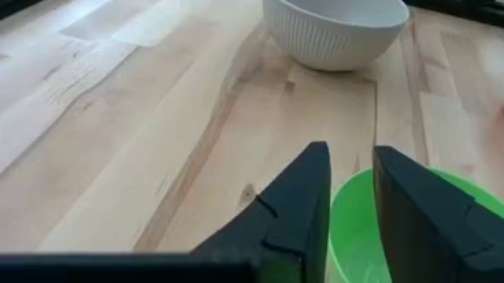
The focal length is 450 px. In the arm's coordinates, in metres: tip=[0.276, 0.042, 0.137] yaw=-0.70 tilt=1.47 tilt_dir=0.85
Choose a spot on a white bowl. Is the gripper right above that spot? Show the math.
White bowl: at (315, 18)
Where the gripper would land: below the image
Gap right in the image ≈ 0.001 m
Gap up in the image ≈ 0.274 m
Image right, in the arm's axes = (cos(yaw), sin(yaw)) = (cos(-0.70), sin(-0.70)) = (0.765, -0.644)
Image up, in the arm's axes = (-sin(yaw), cos(yaw)) = (0.644, 0.765)
Move = gap right × image right + gap up × image up = 0.001 × (0.765, -0.644) + 0.274 × (0.644, 0.765) = (0.177, 0.209) m
Target = tip + move = (0.276, 0.042) + (0.177, 0.209) = (0.453, 0.251) m
Distance to move = √(0.177² + 0.209²) = 0.274 m
Lined up (within 0.02 m)? 0.274 ≥ 0.02, so no
